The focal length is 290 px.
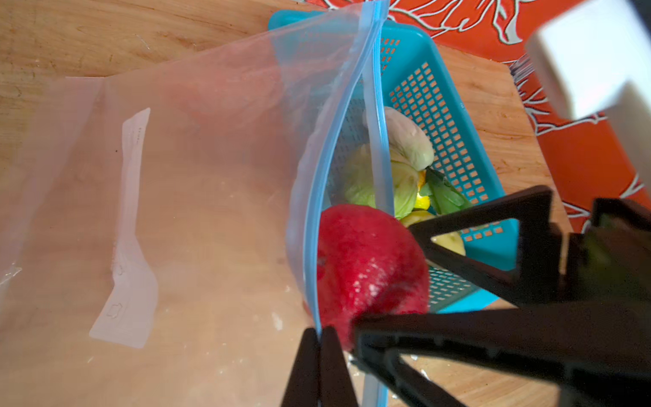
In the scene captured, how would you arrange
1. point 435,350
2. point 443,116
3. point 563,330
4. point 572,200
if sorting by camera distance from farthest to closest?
point 572,200 → point 443,116 → point 435,350 → point 563,330

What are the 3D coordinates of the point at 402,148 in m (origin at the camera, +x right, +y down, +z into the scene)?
(0.105, -0.071, 0.389)

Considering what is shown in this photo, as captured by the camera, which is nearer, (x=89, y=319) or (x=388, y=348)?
(x=388, y=348)

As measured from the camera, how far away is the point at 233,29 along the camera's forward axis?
0.41 meters

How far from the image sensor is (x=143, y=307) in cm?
28.0

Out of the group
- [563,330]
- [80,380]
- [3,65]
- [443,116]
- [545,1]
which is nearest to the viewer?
[563,330]

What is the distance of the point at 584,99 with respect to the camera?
8.8 cm

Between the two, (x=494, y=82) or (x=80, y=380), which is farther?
(x=494, y=82)

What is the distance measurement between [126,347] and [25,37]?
1.092ft

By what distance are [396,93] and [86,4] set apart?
17.71 inches

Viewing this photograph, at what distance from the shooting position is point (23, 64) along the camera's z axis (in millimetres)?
290

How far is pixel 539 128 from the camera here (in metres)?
0.73

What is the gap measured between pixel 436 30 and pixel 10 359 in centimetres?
79.2

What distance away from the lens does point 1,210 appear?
254 millimetres

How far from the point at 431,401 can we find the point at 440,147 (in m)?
0.39

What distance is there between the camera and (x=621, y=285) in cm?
9.2

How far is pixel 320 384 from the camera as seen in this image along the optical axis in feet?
0.24

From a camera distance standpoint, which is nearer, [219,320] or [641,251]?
[641,251]

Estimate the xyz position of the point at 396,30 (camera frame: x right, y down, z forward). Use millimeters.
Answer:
(102, -234, 401)

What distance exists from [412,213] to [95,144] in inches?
15.14

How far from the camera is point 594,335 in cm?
6.9

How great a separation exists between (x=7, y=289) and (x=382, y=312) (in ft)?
1.05

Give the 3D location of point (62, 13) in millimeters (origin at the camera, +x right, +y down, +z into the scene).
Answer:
(-317, -214, 319)
